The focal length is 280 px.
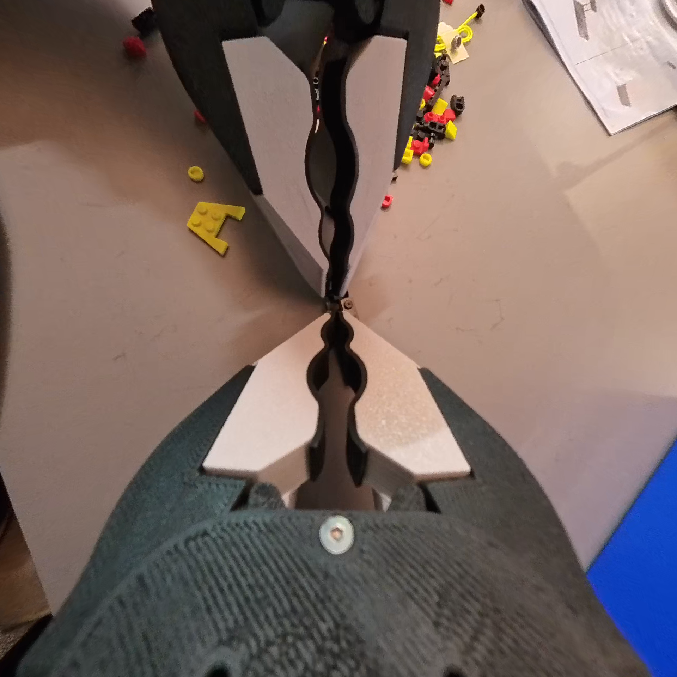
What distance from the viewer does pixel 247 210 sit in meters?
0.168

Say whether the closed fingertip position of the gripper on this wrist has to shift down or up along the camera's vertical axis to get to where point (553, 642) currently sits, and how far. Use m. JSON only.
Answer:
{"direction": "down", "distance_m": 0.056}

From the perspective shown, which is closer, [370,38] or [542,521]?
[542,521]

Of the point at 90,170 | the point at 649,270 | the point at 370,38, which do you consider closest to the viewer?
the point at 370,38

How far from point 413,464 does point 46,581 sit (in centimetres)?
17.7

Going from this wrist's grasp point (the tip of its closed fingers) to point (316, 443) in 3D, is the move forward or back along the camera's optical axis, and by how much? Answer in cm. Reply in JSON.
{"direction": "back", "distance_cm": 8.2}

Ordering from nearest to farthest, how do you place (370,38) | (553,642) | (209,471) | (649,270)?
(553,642)
(209,471)
(370,38)
(649,270)

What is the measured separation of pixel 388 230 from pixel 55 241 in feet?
0.603

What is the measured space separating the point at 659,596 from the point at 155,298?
284 millimetres

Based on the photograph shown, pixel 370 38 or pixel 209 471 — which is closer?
pixel 209 471

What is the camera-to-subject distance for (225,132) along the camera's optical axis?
9.1 cm

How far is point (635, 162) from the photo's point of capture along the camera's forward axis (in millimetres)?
221

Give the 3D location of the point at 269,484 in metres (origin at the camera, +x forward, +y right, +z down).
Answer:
(0.060, -0.015, 0.031)

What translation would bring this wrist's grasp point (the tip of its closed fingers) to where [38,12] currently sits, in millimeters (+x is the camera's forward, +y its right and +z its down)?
(15, -177, -178)

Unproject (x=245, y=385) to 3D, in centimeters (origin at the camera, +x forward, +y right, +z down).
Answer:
(8.7, -2.8, 1.4)

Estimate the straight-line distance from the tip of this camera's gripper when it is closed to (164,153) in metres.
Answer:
0.139

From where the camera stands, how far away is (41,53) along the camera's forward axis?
0.164 metres

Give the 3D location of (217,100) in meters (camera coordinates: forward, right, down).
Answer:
(0.086, -0.037, -0.072)

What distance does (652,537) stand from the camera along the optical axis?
0.151m

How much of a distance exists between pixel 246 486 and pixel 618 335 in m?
0.250

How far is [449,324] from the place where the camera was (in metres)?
0.176

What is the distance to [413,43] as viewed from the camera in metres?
0.101

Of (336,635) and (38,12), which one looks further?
(38,12)

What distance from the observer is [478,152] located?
7.91 inches

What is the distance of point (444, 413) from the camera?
0.079m

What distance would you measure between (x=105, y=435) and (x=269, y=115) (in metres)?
0.158

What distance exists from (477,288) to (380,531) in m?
0.169
